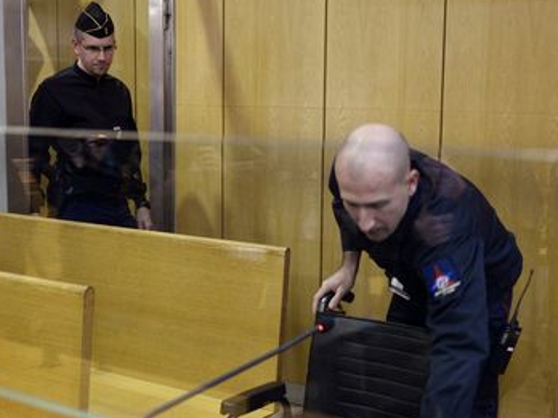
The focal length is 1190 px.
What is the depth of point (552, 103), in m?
4.332
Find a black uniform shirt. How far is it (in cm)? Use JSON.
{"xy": [444, 282], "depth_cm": 277.1}
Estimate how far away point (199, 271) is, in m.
3.556
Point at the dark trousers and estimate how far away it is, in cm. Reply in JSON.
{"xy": [488, 372], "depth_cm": 312.5}
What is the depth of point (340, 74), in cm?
474.1
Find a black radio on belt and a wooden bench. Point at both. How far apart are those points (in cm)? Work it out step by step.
Black radio on belt: at (510, 333), depth ≈ 339.5 cm
Wooden bench: at (154, 345), depth ≈ 339.8 cm
Offset in the image plane ≈ 101.3 cm
Depth offset = 339.8 − 339.5 = 0.3 cm
Distance = √(offset in the image plane² + depth offset²) = √(101.3² + 0.3²) = 101.3 cm
